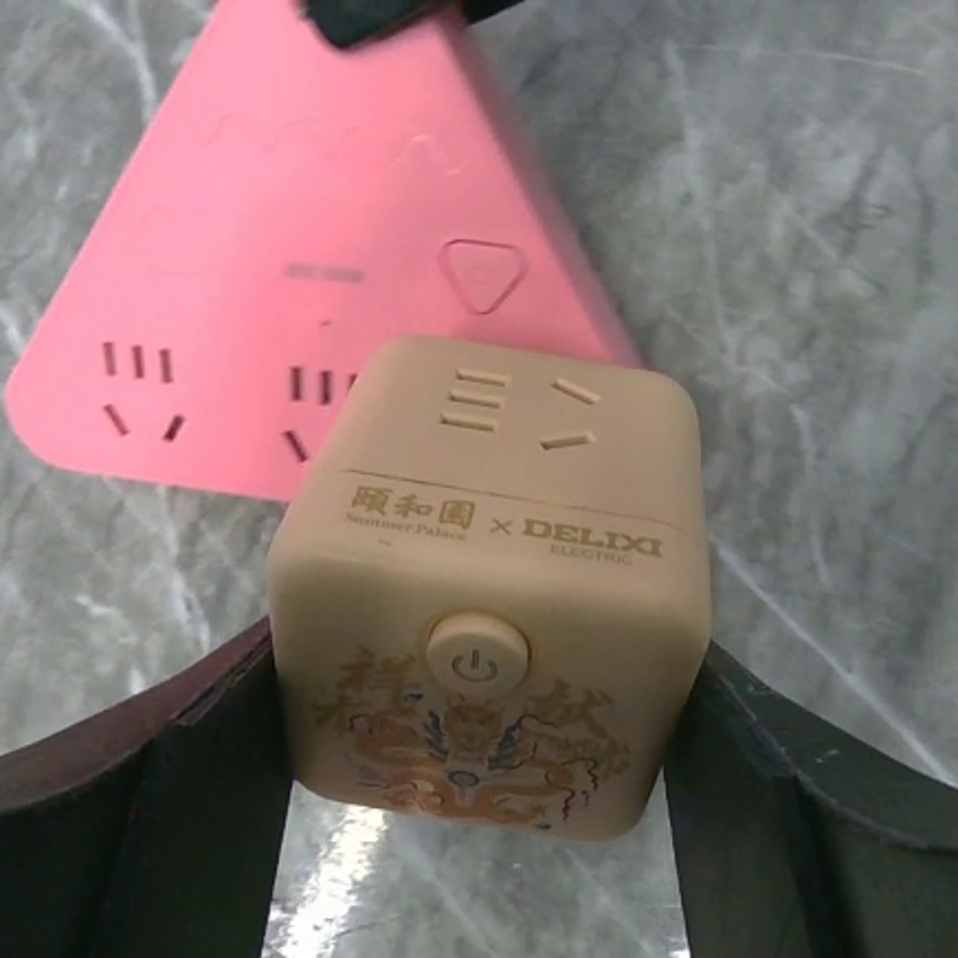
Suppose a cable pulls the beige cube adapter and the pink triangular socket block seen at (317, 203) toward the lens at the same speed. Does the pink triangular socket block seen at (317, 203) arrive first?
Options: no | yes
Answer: no
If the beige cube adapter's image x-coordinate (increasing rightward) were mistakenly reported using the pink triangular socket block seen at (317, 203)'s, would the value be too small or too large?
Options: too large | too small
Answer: too small
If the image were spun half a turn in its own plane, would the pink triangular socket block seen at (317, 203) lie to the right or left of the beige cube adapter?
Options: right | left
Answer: right
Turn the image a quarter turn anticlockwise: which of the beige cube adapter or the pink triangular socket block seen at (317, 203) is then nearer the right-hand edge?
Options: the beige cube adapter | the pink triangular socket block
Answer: the beige cube adapter
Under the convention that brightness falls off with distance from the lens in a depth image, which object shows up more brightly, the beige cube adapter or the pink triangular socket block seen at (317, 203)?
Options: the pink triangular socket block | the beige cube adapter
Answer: the beige cube adapter
